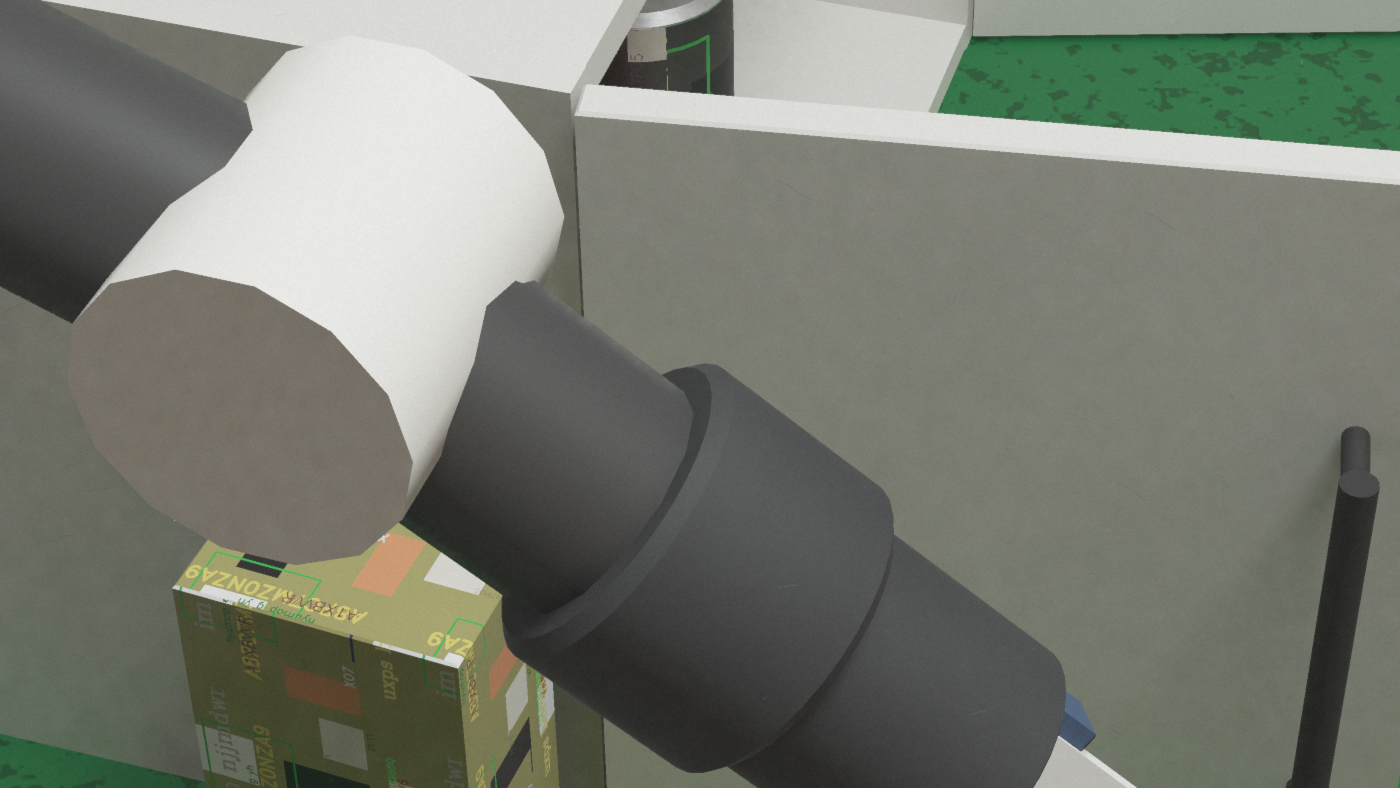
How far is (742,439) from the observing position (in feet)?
2.034

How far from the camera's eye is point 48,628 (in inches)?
42.88

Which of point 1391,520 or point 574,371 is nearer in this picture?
point 574,371

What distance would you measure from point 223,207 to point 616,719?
0.431ft

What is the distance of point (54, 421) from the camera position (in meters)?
1.021

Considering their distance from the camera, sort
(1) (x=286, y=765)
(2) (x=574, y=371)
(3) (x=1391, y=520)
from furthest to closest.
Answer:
(1) (x=286, y=765) → (3) (x=1391, y=520) → (2) (x=574, y=371)

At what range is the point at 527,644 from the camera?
0.629m

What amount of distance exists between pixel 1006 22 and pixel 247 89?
1.949ft

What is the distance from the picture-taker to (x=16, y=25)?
2.003ft

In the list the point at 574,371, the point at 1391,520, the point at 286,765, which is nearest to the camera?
the point at 574,371

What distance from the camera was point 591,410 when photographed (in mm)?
611

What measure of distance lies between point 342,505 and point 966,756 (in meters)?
0.137

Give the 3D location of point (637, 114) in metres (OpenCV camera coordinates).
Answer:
(-0.017, -0.074, 0.864)

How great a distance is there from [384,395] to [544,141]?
321 mm

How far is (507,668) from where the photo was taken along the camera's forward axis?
0.959 meters

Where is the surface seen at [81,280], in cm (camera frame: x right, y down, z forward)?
(-11.4, -2.1, 60.2)

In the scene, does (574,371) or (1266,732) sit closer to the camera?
(574,371)

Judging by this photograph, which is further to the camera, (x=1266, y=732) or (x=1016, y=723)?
(x=1266, y=732)

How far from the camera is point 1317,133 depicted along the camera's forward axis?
1.386 metres

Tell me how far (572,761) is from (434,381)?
0.480 meters

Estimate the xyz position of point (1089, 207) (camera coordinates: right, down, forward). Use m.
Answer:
(0.103, -0.049, 0.859)

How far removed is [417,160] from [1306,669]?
1.460ft

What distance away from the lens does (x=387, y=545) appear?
3.134 ft
